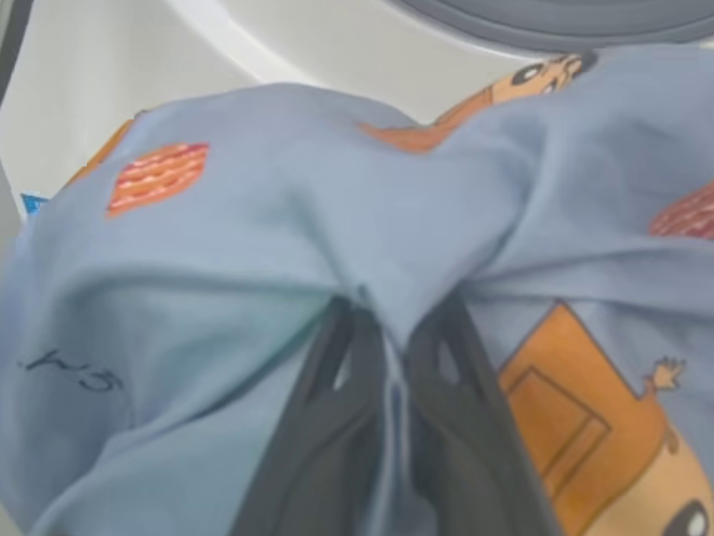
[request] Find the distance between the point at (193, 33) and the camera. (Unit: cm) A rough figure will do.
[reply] approximately 35 centimetres
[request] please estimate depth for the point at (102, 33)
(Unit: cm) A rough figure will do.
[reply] approximately 36 centimetres
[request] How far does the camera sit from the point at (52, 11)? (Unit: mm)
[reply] approximately 352 millimetres
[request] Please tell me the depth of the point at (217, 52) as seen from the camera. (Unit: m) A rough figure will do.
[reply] approximately 0.36 metres
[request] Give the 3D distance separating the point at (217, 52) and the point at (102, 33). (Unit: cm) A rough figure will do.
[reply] approximately 6 centimetres
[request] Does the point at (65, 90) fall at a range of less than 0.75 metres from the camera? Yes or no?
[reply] yes
